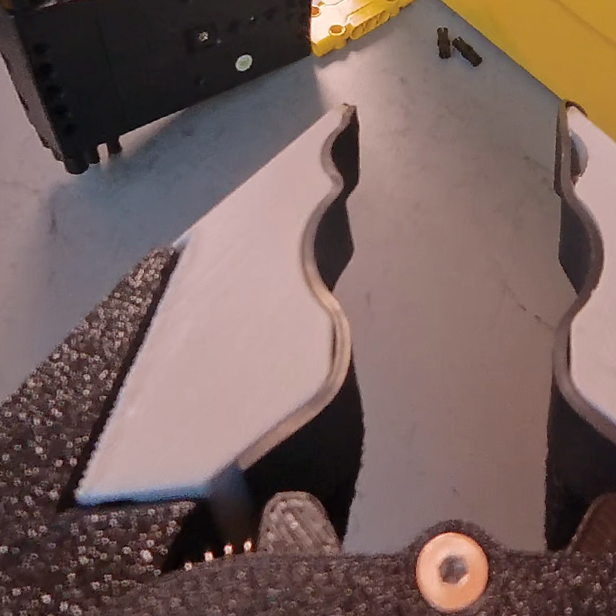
Let me know the depth of the spot at pixel (411, 517). Give it in m. Round it. Answer in JSON.
Answer:
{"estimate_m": 0.19}
Depth to the spot at pixel (608, 514), please. Give it in m. Round it. Answer in JSON.
Answer:
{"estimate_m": 0.06}
Let me know the depth of the spot at pixel (228, 28). Give it in m. Round it. Answer in JSON.
Answer:
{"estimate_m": 0.23}
How far back from the lens is the spot at pixel (416, 233) (m)? Round it. Answer in JSON.
Answer:
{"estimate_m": 0.22}
Tell me the distance between the spot at pixel (411, 517) and the spot at pixel (228, 28). Give it in m. Round it. Answer in JSON.
Answer:
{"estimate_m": 0.18}
